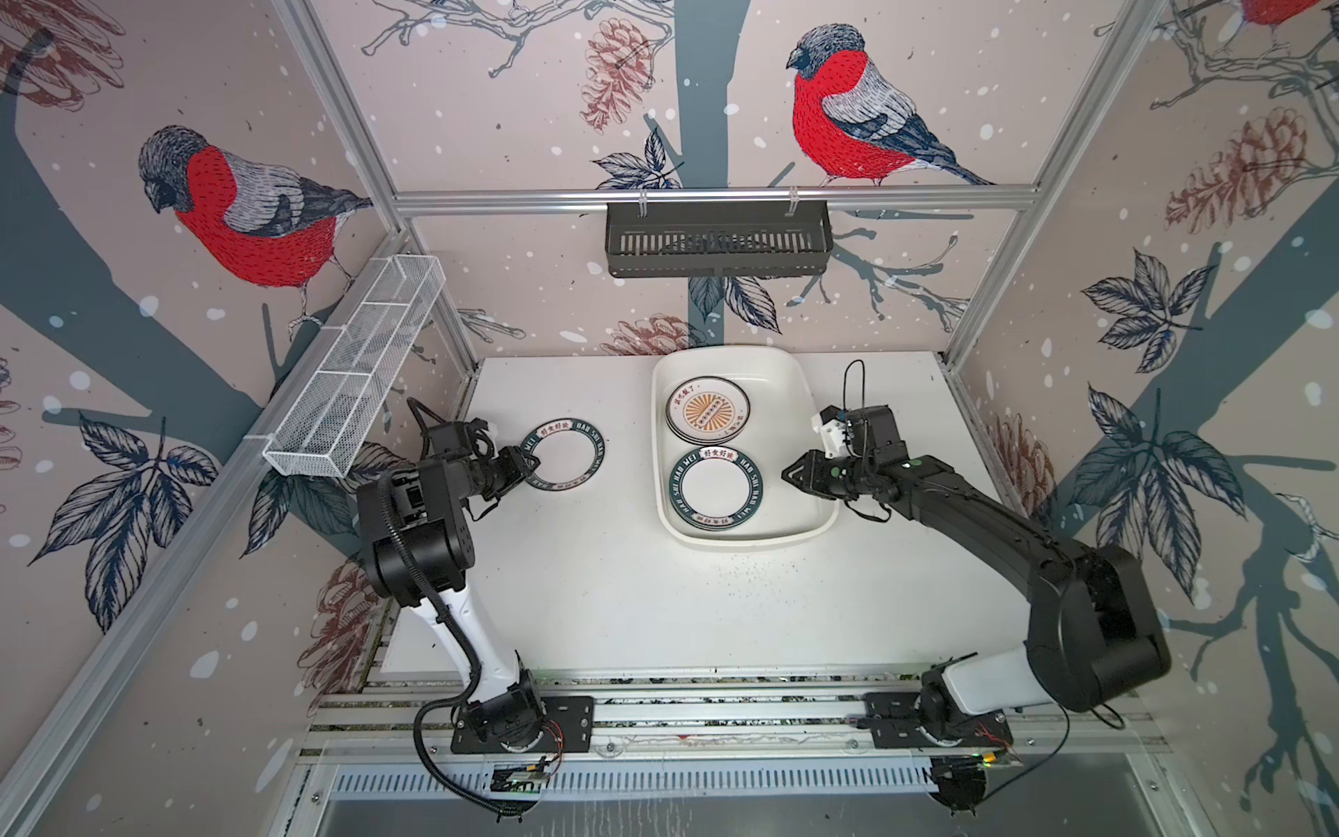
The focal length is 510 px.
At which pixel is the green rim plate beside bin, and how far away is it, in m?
(717, 487), 0.988 m
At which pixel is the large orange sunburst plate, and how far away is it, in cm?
(704, 409), 110.8 cm
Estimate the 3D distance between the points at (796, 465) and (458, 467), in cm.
52.3
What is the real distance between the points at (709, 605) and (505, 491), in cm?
41.9
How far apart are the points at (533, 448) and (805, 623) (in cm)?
62.4
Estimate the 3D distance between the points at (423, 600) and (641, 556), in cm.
44.6
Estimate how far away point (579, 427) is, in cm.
110.1
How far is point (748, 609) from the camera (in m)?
0.861
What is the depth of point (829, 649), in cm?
82.7
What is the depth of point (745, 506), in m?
0.953
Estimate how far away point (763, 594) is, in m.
0.878
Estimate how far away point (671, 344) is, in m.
1.255
